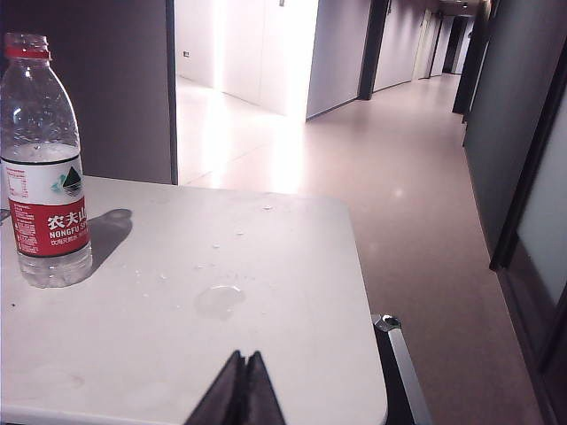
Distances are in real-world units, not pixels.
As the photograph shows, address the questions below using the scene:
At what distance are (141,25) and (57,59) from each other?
0.698 metres

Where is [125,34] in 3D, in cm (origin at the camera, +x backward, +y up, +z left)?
(-219.6, 95.6, 88.5)

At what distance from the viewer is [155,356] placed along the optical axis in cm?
32.8

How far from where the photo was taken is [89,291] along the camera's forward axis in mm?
398

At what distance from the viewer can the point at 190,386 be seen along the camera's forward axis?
303 millimetres

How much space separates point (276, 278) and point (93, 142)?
78.34 inches

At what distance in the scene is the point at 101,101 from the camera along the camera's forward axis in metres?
2.114

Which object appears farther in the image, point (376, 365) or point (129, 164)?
point (129, 164)

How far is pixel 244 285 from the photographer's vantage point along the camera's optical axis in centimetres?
43.4

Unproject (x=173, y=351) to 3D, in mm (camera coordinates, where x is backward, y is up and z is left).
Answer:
(-336, -116, 96)

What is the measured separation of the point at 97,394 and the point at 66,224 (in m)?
0.164

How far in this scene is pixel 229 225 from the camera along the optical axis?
569 mm

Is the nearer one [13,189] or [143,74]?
[13,189]

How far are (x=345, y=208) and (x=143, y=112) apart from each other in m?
2.183

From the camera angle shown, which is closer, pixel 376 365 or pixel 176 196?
pixel 376 365

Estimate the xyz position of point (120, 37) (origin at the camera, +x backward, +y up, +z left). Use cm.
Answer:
(-216.6, 92.9, 89.6)

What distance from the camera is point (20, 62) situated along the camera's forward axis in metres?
0.334

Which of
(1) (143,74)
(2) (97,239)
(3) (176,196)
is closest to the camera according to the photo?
(2) (97,239)

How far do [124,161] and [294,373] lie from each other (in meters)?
2.345

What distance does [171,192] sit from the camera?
662 millimetres

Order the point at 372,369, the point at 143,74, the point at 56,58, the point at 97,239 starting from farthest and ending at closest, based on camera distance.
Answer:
the point at 143,74 → the point at 56,58 → the point at 97,239 → the point at 372,369

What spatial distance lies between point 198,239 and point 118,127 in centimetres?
202.8

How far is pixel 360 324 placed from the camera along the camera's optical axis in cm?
39.0
